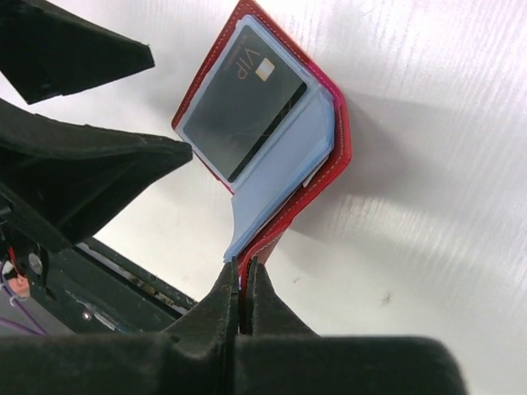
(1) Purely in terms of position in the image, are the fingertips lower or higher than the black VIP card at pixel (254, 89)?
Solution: lower
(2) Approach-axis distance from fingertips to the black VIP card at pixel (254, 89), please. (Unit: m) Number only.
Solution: 0.123
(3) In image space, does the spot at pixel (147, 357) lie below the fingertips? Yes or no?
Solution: yes
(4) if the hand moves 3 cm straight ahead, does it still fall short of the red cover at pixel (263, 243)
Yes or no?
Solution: no
